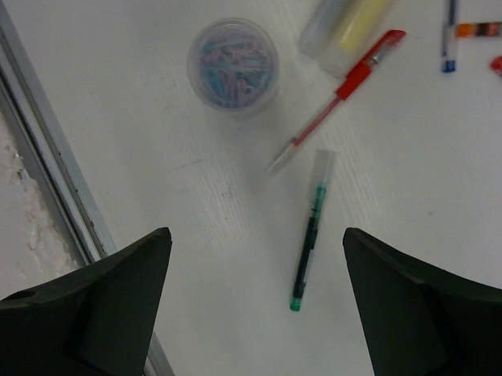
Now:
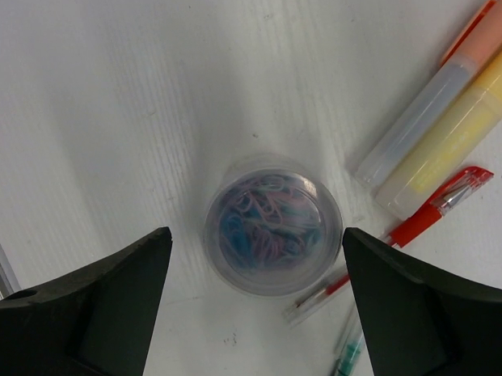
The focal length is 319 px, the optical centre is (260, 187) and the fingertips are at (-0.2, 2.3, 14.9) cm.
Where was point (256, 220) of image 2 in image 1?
[225, 68]
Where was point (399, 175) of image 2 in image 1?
[334, 41]
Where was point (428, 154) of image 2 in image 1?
[352, 19]
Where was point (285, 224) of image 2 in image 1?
[245, 68]
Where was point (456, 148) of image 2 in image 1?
[371, 11]
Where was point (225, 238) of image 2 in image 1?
[206, 83]
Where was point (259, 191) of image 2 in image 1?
[224, 47]
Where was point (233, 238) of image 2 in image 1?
[212, 83]
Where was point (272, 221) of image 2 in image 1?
[236, 67]
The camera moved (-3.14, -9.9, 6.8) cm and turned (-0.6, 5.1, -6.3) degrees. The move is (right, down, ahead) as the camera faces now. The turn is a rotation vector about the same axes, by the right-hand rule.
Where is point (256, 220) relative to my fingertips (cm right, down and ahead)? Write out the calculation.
In image 1: (225, 68)
Lens distortion: small
With the camera's turn undone = (225, 68) rotated by (0.6, -5.1, 6.3) degrees = (210, 58)
Disparity in y = 58 - 220 = -162 px
Pixels from centre = 58 - 187 = -129 px
Depth = (focal length * move down - pixels from centre * move ahead) / disparity = (319 * (-9.9) - (-129) * 6.8) / (-162) = (-3158.1 - (-877.2)) / (-162) = -2280.9 / (-162) = 14.1 cm
Right of the camera = (x - centre x) * depth / focal length = (256 - 260) * 14.1 / 319 = -0.2 cm
Down from the camera = (y - centre y) * depth / focal length = (220 - 187) * 14.1 / 319 = 1.5 cm
From the fingertips = (right, down, depth) - fingertips = (-0.2, 1.5, 14.1) - (-0.2, 2.3, 14.9) = (0.0, -0.8, -0.8) cm
Is that point where the fingertips would close? maybe
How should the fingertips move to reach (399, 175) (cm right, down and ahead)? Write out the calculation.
In image 1: (334, 41)
Lens distortion: small
With the camera's turn undone = (334, 41) rotated by (0.6, -5.1, 6.3) degrees = (320, 47)
Disparity in y = 47 - 175 = -128 px
Pixels from centre = 47 - 187 = -140 px
Depth = (focal length * move down - pixels from centre * move ahead) / disparity = (319 * (-9.9) - (-140) * 6.8) / (-128) = (-3158.1 - (-952)) / (-128) = -2206.1 / (-128) = 17.2 cm
Right of the camera = (x - centre x) * depth / focal length = (399 - 260) * 17.2 / 319 = 7.5 cm
Down from the camera = (y - centre y) * depth / focal length = (175 - 187) * 17.2 / 319 = -0.6 cm
From the fingertips = (right, down, depth) - fingertips = (7.5, -0.6, 17.2) - (-0.2, 2.3, 14.9) = (7.7, -2.9, 2.3) cm
Is that point where the fingertips would close? no
